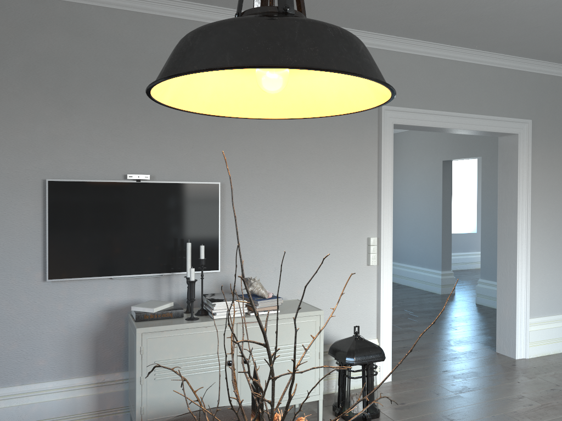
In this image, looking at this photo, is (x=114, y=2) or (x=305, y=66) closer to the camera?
(x=305, y=66)

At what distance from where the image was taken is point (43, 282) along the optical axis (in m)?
2.91

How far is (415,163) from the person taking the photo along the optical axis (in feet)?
26.7

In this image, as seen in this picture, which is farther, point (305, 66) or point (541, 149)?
point (541, 149)

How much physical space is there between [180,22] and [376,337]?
2753 millimetres

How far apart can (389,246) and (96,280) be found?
2190mm

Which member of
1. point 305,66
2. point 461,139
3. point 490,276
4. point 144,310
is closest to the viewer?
point 305,66

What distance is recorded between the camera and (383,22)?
3.50m

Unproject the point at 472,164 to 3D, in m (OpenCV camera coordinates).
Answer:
(4.15, -0.94, 10.54)

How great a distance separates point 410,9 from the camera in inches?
128

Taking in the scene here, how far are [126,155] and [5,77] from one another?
31.3 inches

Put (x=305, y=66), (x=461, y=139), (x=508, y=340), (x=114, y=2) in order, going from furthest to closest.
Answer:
(x=461, y=139), (x=508, y=340), (x=114, y=2), (x=305, y=66)

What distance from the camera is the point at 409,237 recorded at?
27.2ft

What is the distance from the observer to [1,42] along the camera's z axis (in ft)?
9.20

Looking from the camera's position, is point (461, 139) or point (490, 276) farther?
point (461, 139)

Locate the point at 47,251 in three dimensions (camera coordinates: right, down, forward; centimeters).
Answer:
(-138, 26, 288)

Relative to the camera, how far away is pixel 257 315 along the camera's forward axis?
0.97 meters

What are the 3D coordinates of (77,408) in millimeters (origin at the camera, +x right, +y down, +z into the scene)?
(-1236, 1222, 2959)

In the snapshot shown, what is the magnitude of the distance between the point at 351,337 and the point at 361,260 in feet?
2.30

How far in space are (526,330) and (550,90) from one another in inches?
89.4

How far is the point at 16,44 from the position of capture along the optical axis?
9.30 feet

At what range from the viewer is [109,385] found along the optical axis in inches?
120

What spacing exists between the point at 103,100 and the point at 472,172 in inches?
361
